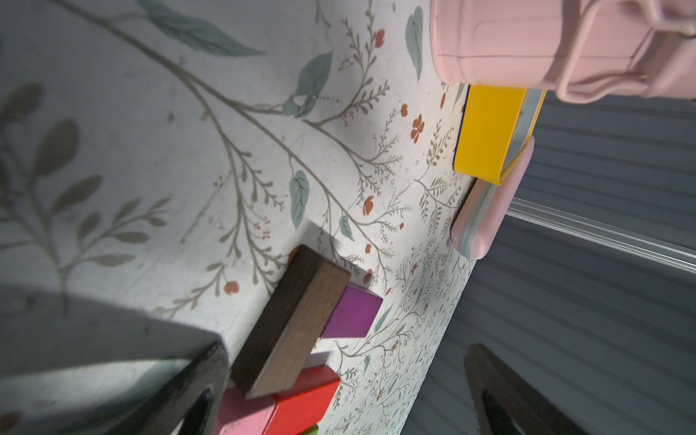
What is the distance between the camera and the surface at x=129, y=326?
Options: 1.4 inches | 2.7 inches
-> 2.7 inches
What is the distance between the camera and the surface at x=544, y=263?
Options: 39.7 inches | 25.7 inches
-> 25.7 inches
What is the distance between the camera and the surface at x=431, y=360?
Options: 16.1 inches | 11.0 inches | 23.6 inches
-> 23.6 inches
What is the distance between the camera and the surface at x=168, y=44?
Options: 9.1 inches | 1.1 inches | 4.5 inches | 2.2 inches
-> 2.2 inches
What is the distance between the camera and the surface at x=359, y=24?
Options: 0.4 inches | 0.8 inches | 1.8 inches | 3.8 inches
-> 3.8 inches
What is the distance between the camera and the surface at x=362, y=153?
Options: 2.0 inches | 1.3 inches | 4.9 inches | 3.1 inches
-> 4.9 inches
